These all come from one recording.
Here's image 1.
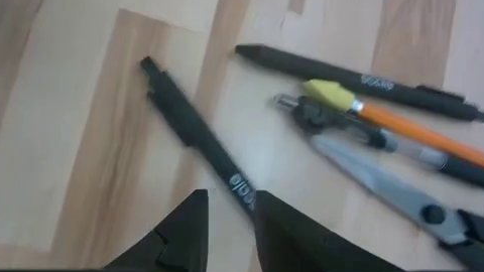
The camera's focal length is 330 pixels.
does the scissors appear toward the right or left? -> right
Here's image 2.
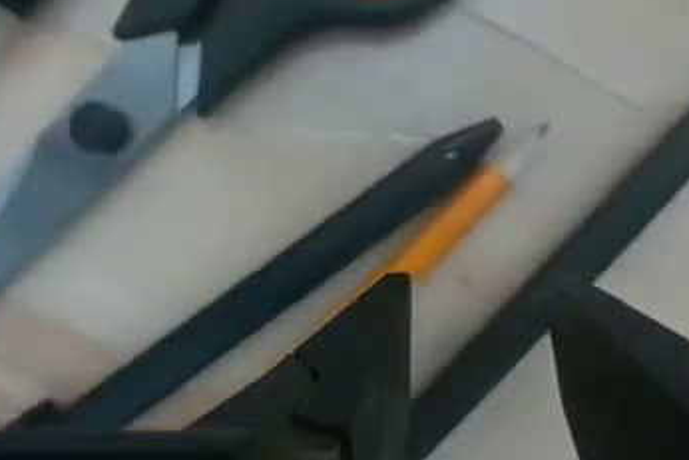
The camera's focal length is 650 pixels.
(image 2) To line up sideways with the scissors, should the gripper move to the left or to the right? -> left
